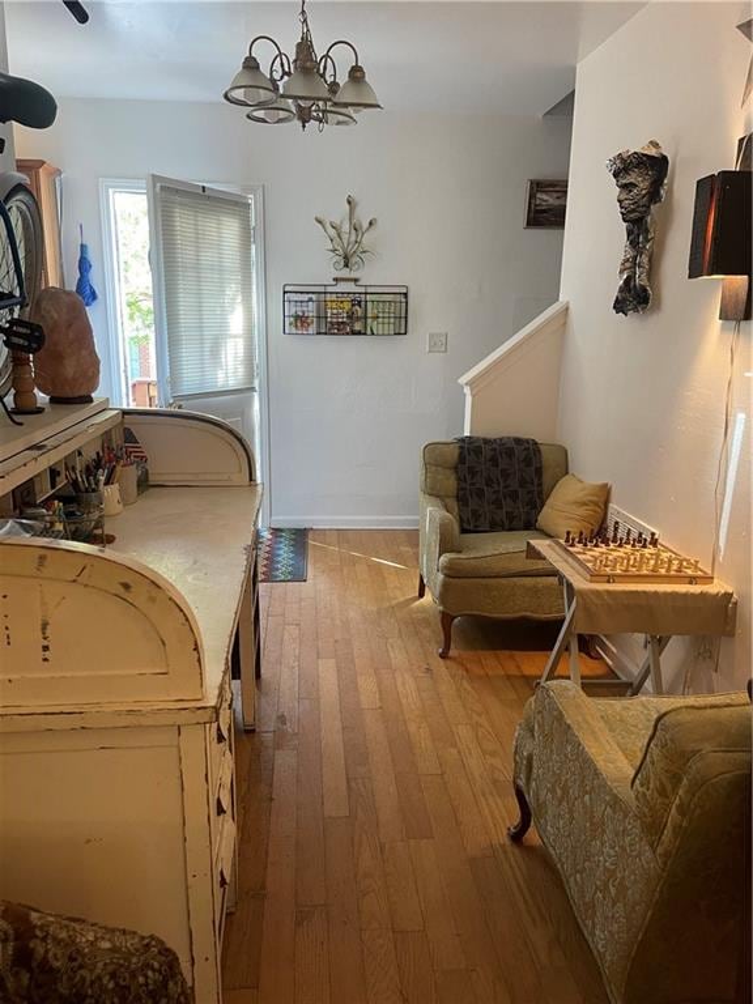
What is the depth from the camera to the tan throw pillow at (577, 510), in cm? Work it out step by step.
Edge pixels: (539, 514), (607, 513)
Physical span parallel to the image plane ~ 30.0 cm
Span in the image = sqrt((607 - 539)**2 + (514 - 513)**2) = 68 px
Focal length ~ 750 px
Depth = focal length * physical span / span in the image = 750 * 30.0 / 68 = 330.9 cm
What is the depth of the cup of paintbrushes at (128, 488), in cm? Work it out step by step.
Edge pixels: (124, 464), (132, 504)
Physical span parallel to the image plane ~ 13.1 cm
Span in the image = sqrt((132 - 124)**2 + (504 - 464)**2) = 41 px
Depth = focal length * physical span / span in the image = 750 * 13.1 / 41 = 239.6 cm
